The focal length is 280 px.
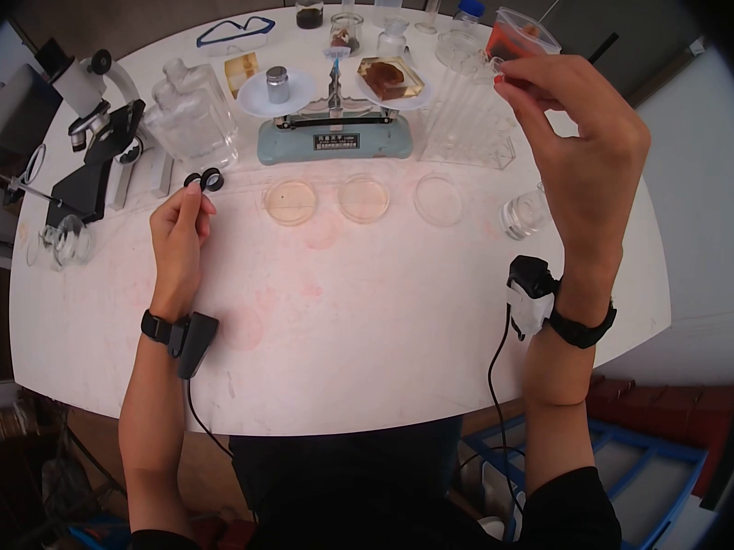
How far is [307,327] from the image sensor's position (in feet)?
0.974

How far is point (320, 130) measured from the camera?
11.70 inches

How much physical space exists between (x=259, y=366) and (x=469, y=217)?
31.0 cm

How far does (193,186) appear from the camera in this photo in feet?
0.784

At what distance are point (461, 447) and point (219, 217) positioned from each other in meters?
1.211

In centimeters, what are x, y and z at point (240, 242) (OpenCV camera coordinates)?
(-14.4, -3.8, 29.8)

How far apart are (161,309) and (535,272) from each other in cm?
33.7

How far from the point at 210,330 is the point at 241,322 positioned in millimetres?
46

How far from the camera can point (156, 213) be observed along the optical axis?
0.220 meters

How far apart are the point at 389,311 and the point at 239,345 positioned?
172 millimetres

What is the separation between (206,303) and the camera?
284mm

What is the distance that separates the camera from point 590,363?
0.207 meters

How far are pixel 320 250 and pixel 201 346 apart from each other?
0.165m

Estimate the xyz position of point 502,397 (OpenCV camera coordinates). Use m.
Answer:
(0.183, 0.162, 0.320)

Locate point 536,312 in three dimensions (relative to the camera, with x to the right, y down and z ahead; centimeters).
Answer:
(13.3, 2.8, 19.0)

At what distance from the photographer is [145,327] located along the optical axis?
218 mm

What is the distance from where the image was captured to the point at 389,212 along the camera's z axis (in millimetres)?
328

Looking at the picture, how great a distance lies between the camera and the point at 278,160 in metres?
0.316
